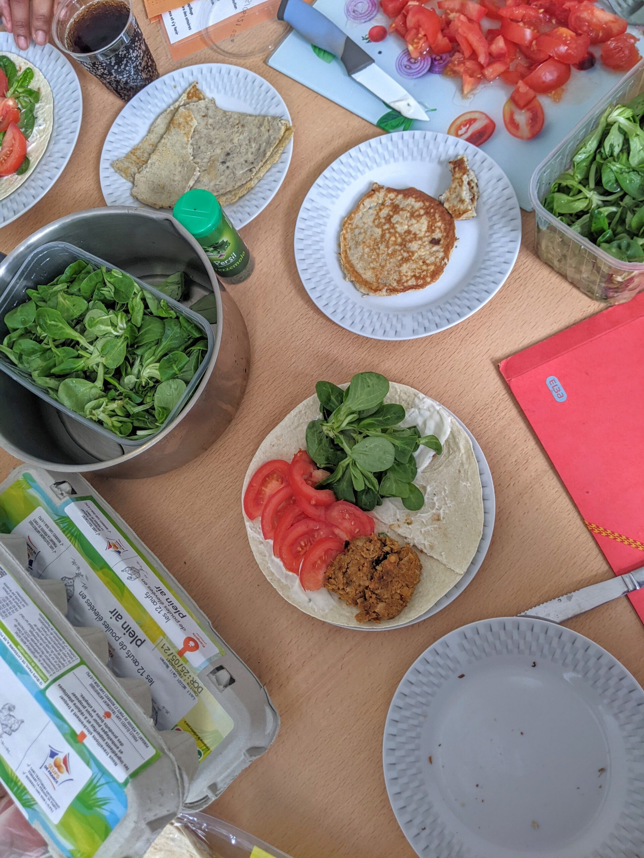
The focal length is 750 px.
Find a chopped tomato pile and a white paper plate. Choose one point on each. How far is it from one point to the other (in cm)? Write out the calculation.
Chopped tomato pile: pixel (302, 516), depth ≈ 68.7 cm
White paper plate: pixel (482, 544), depth ≈ 67.6 cm
Gap in the image plane ≈ 16.3 cm
Depth gap = 68.7 − 67.6 = 1.1 cm
Distance = √(gap in the image plane² + depth gap²) = √(16.3² + 1.1²) = 16.3 cm
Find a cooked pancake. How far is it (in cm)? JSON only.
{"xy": [396, 241], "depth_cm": 76.1}
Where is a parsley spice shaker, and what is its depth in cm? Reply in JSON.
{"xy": [215, 234], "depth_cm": 71.1}
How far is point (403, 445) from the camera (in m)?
0.675
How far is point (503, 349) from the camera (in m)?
0.734
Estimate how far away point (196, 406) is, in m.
0.673
